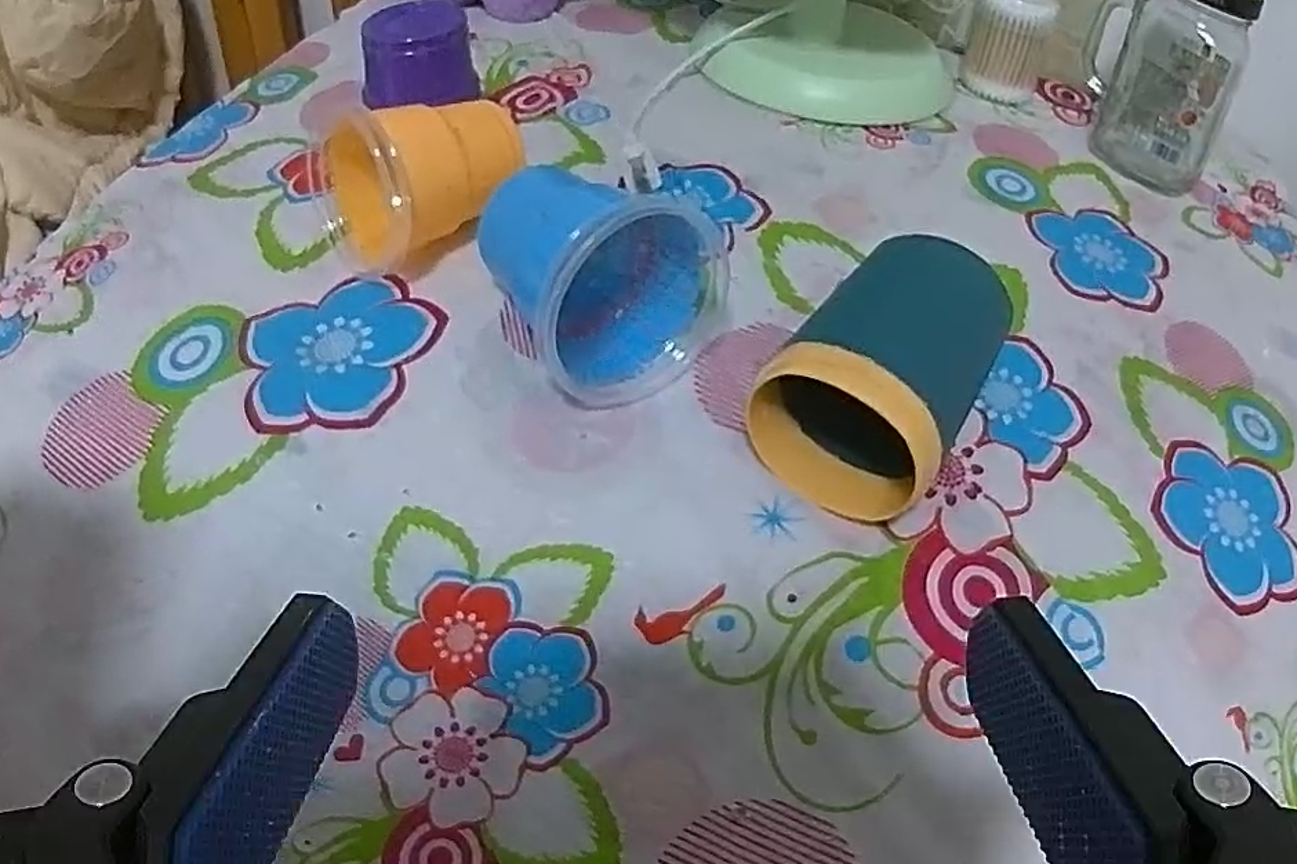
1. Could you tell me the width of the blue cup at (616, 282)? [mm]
76 mm
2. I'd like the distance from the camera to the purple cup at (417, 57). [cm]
36.8 cm
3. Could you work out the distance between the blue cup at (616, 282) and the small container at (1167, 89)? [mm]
355 mm
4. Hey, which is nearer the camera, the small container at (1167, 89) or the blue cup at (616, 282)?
the blue cup
